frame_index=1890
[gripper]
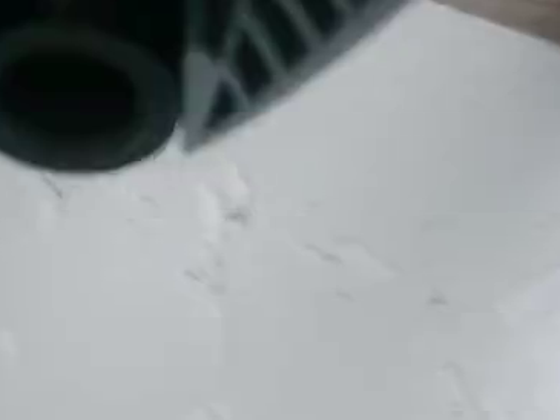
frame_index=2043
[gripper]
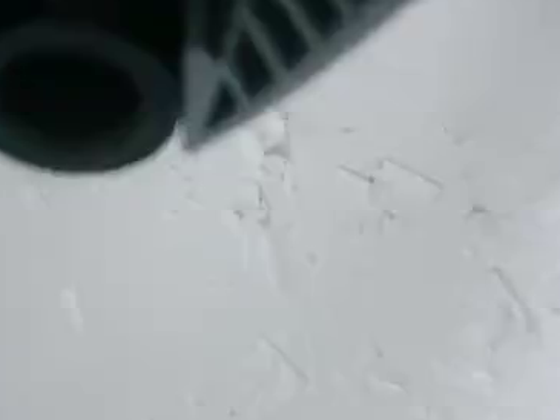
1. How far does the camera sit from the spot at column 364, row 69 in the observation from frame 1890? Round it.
Around 0.25 m.
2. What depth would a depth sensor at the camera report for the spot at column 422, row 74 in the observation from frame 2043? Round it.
Around 0.26 m.
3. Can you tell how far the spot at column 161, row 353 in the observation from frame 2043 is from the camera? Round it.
Around 0.26 m.
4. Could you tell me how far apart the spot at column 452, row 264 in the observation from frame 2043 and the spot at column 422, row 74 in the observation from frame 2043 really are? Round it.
Around 0.07 m.
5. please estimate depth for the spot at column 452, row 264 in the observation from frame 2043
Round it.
Around 0.26 m.
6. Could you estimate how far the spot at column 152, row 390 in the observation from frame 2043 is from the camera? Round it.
Around 0.26 m.
